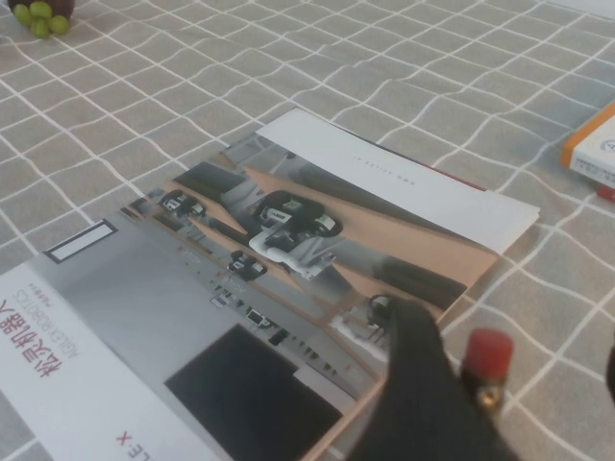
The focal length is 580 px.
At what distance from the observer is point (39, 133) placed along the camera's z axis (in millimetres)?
479

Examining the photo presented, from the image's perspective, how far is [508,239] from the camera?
35.1cm

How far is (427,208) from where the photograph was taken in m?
0.379

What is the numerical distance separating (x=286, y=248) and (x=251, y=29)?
35.0 cm

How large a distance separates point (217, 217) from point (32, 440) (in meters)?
0.171

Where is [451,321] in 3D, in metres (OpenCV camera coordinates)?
(0.081, 0.045, 0.311)

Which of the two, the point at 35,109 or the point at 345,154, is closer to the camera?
the point at 345,154

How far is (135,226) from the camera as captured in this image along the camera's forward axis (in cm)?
38.4

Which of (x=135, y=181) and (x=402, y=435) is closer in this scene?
(x=402, y=435)

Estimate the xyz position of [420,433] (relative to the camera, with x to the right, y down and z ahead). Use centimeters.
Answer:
(1.4, 2.2, 6.6)

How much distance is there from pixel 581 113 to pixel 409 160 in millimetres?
149

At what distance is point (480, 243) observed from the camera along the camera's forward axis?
350 millimetres

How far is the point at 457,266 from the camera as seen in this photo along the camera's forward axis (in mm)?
337

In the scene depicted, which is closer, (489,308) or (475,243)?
(489,308)

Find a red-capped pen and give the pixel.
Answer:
[488, 351]

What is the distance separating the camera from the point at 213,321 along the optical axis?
319 mm

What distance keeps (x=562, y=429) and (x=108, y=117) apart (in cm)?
40.8

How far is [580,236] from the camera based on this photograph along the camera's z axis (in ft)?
1.159
